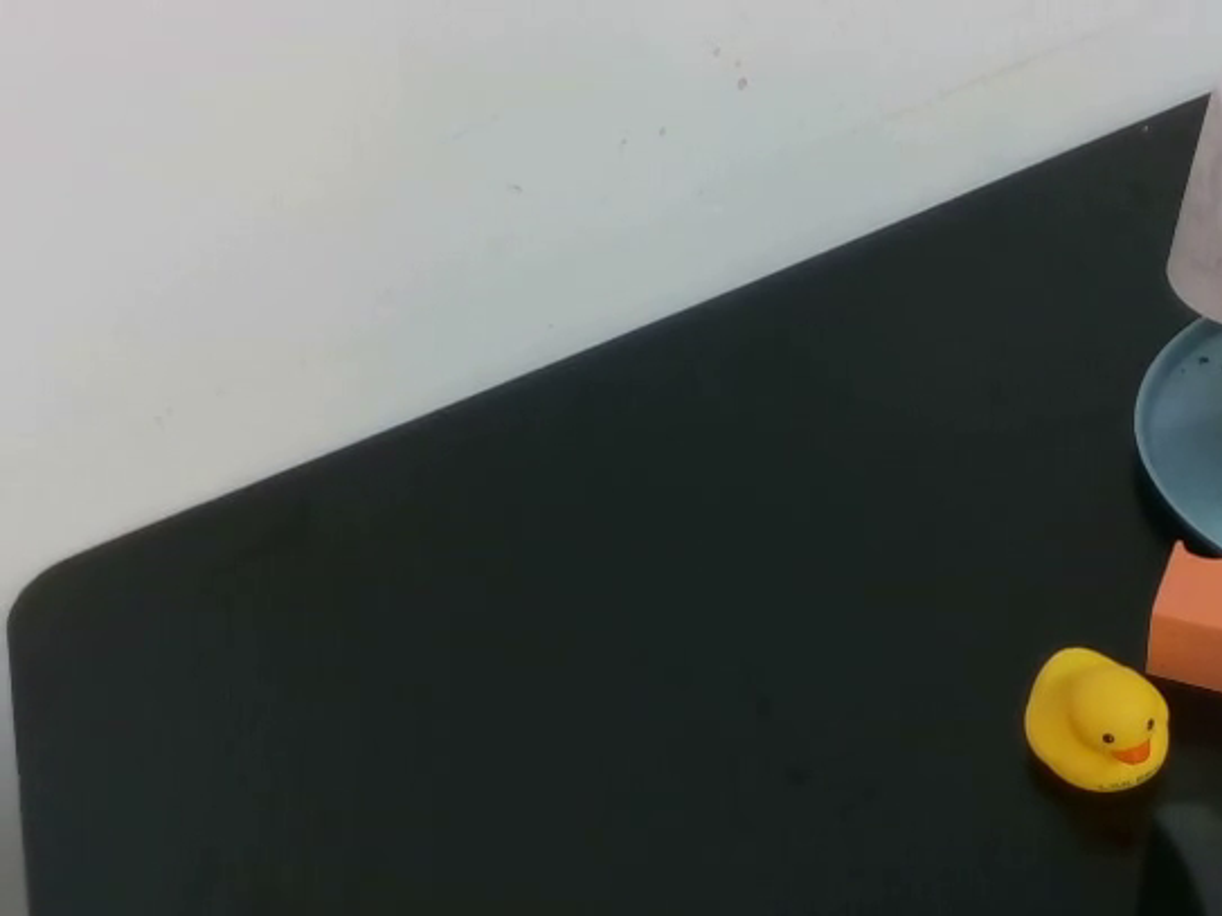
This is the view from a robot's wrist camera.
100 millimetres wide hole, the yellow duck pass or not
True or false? true
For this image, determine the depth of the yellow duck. 455 millimetres
